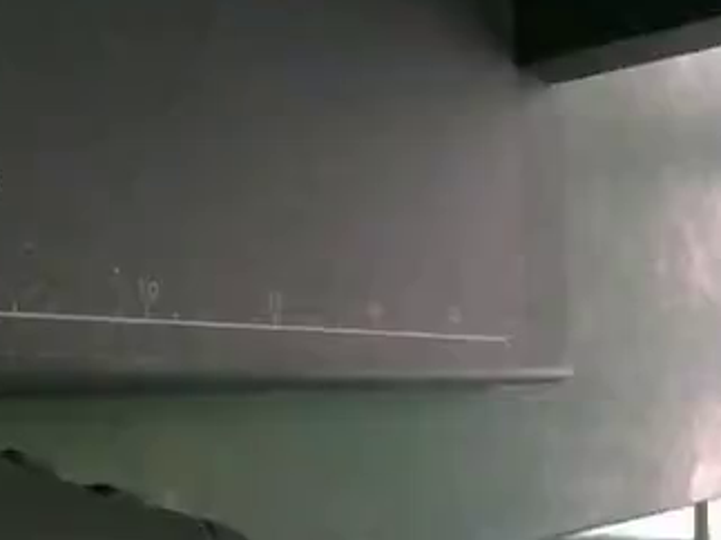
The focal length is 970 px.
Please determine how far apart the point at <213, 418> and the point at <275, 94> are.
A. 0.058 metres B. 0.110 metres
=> B
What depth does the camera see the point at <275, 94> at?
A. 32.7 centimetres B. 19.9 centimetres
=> A
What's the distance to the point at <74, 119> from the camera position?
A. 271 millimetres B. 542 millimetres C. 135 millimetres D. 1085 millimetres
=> A
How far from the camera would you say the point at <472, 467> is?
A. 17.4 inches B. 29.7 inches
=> A
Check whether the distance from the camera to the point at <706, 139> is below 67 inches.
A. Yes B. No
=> A
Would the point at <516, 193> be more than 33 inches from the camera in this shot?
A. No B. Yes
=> A
